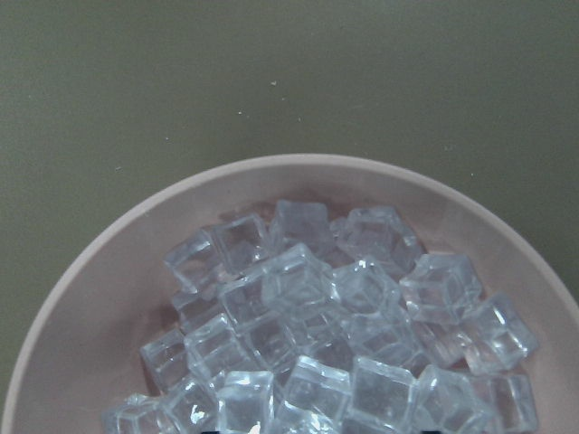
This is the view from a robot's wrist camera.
**Question:** For this image, is the spot at pixel column 295, row 93 less than 400 mm away from the camera? Answer yes or no.
**Answer:** yes

**Question:** In this picture, how far from the camera is the spot at pixel column 464, row 308? Measure in millimeters.
**Answer:** 169 mm.

**Question:** Which one is closer to the lens, the spot at pixel column 216, row 279 or the spot at pixel column 2, row 259, in this image?
**Answer:** The spot at pixel column 216, row 279 is closest.

**Question:** Please tell me the depth of the spot at pixel column 388, row 83 as seen from the camera. Measure in millimeters.
**Answer:** 237 mm, roughly.

